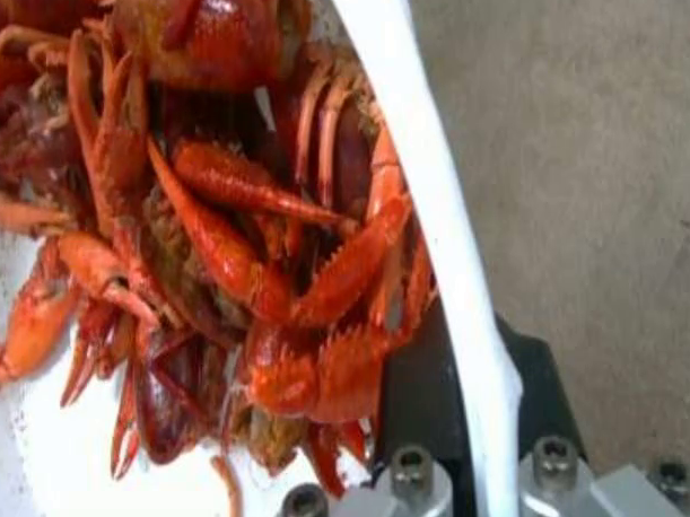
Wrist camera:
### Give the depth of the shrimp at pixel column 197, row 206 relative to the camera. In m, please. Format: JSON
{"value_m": 0.157}

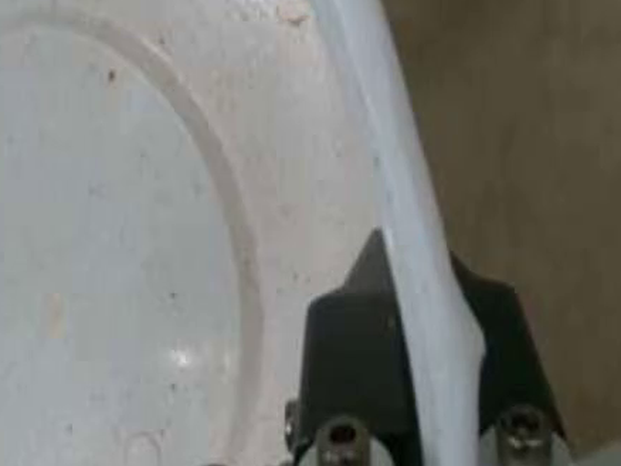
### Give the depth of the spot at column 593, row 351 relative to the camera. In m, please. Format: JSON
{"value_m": 0.732}

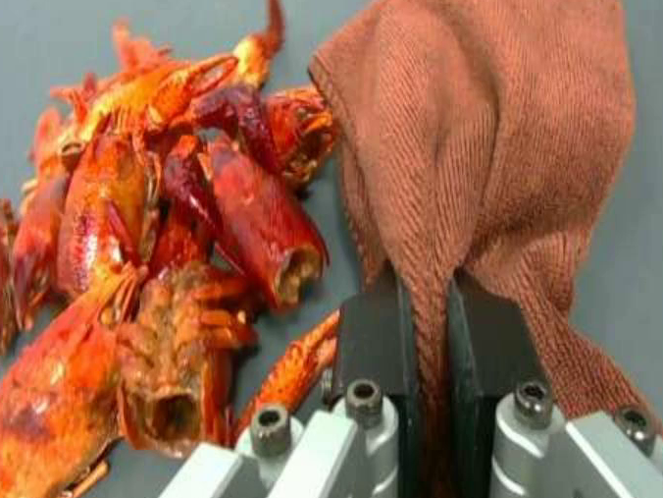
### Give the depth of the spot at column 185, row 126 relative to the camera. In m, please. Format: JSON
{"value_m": 0.200}

